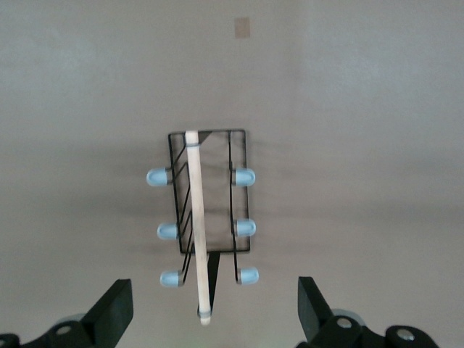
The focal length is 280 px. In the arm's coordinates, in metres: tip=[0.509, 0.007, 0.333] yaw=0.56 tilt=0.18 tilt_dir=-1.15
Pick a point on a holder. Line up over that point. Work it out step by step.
Holder: at (211, 191)
Spot straight below the gripper: (232, 161)
Gap right in the image: about -0.041 m
Gap up in the image: about -0.056 m
Image right, in the arm's axes = (cos(yaw), sin(yaw)) = (cos(0.56), sin(0.56)) = (0.847, 0.531)
Image up, in the arm's axes = (-sin(yaw), cos(yaw)) = (-0.531, 0.847)
Move = gap right * image right + gap up * image up = -0.041 * (0.847, 0.531) + (-0.056) * (-0.531, 0.847) = (-0.005, -0.069) m
Goal = tip + move = (0.509, 0.007) + (-0.005, -0.069) = (0.504, -0.062) m
Distance to move = sqrt((-0.005)^2 + (-0.069)^2) = 0.069 m
Lined up already (within 0.02 m)? 0.069 >= 0.02, so no
